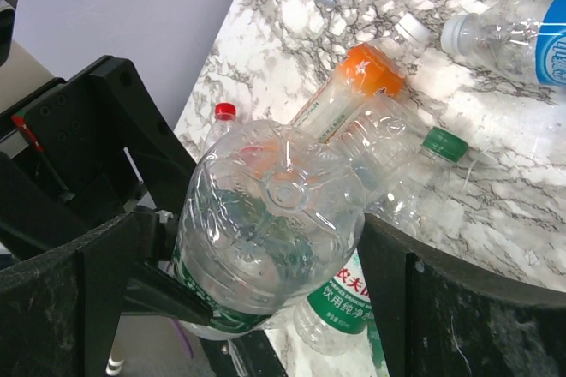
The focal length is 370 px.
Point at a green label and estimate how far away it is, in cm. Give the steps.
Location: (235, 321)
Edges: (175, 277), (252, 328)
Apparent span = √((252 − 175)² + (328 − 277)²) = 92 px
Real span ≈ 4.4 cm
Depth = focal length × real span ÷ apparent span = 370 × 4.4 ÷ 92 = 17.7 cm
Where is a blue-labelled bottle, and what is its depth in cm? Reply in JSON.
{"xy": [545, 38], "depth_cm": 23.4}
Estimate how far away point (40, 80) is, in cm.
18.0
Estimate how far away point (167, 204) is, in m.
0.233
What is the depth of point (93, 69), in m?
0.189
